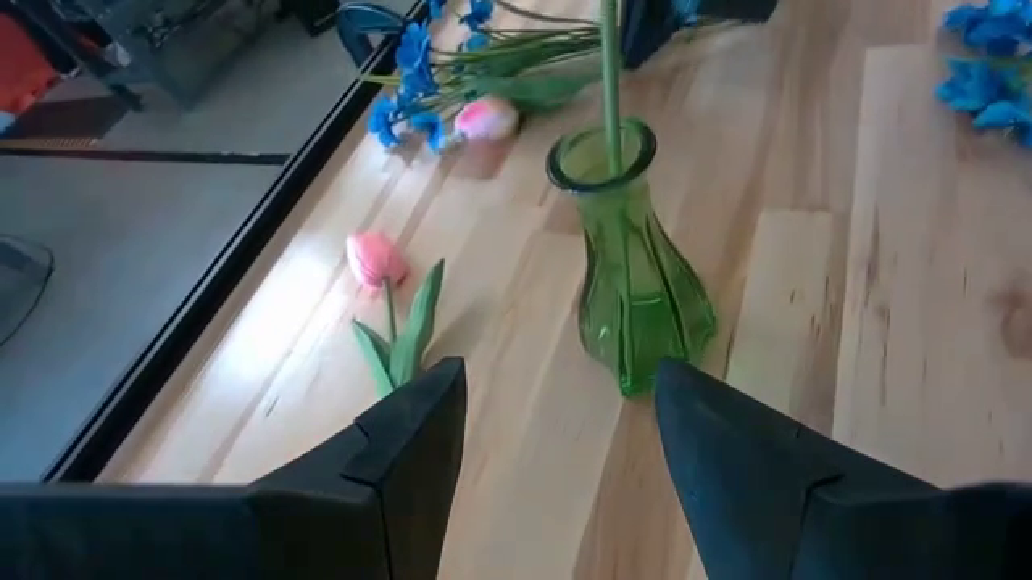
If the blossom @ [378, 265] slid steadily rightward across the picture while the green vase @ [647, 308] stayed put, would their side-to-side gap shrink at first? yes
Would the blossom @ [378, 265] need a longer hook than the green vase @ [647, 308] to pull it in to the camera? yes
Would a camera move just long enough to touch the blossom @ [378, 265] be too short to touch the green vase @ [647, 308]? no
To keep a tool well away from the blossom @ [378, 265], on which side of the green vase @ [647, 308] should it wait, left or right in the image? right
